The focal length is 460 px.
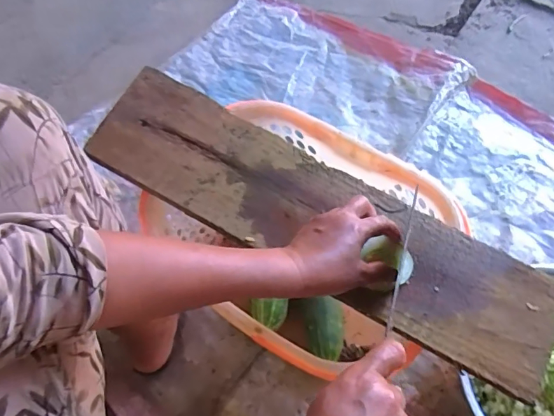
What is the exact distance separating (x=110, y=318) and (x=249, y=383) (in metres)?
0.401

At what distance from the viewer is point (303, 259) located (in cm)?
43.7

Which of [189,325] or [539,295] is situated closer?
[539,295]

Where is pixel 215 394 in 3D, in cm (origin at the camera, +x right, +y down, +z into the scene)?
(-9.2, 28.0, 70.9)

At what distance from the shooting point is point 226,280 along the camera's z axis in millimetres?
398

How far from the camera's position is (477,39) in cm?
105.5

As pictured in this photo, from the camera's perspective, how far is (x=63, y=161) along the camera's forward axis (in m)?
0.391

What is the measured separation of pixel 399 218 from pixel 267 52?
26.31 inches

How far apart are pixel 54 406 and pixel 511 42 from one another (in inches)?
44.88

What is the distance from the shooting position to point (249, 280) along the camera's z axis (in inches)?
15.99

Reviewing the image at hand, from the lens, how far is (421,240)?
0.529 meters

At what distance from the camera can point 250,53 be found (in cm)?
106.8

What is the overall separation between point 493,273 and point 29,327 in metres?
0.451

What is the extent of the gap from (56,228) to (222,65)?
2.618 feet

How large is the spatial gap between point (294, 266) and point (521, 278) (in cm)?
26.6

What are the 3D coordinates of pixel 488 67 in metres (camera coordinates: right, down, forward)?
(0.472, -0.315, 0.991)

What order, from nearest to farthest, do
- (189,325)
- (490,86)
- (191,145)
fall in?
(191,145), (189,325), (490,86)

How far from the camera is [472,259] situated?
514 millimetres

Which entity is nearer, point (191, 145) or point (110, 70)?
point (191, 145)

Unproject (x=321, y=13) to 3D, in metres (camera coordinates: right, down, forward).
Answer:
(0.112, -0.489, 1.123)

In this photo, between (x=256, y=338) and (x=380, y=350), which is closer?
(x=380, y=350)

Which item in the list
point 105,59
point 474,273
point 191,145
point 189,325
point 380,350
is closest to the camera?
point 380,350

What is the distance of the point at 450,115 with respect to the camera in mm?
915
